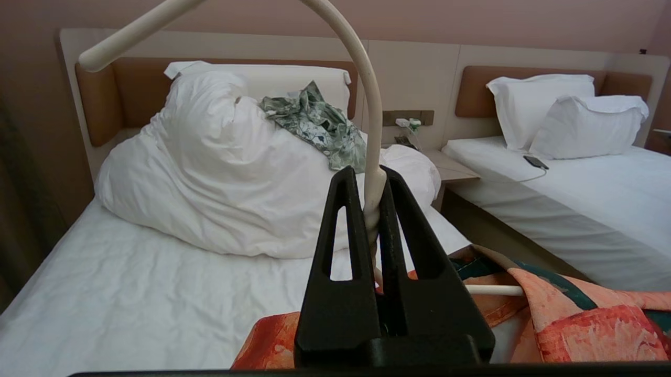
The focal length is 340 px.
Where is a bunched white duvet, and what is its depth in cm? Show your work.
Pixel: (209, 178)
Edge pixels: (194, 244), (248, 97)
Span in the image = sqrt((248 - 194)^2 + (244 - 97)^2) = 157 px
Real span ≈ 44.5 cm
Distance = focal length * real span / span in the image = 340 * 44.5 / 157 = 96.4 cm
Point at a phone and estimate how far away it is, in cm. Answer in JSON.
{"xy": [534, 162], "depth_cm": 170.4}
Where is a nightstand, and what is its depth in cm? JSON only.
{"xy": [451, 170], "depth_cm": 178.5}
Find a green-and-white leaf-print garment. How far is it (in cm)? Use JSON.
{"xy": [320, 129], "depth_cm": 95.7}
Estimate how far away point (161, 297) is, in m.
0.767
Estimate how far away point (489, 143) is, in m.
1.979
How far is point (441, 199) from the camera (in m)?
1.918
